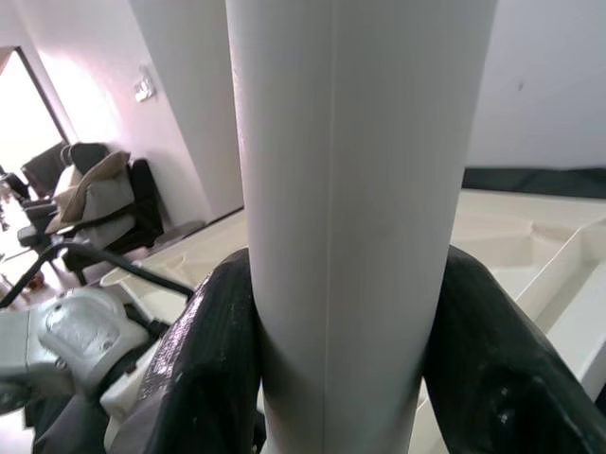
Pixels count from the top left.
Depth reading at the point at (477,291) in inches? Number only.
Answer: 2.6
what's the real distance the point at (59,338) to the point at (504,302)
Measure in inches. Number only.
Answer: 9.8
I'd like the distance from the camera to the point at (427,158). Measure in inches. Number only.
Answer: 2.1
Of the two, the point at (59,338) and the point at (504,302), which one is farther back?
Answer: point at (59,338)
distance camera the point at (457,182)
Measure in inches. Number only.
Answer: 2.3
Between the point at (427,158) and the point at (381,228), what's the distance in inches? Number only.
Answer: 0.5
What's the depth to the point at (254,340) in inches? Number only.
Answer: 2.7
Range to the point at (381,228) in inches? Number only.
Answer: 2.2
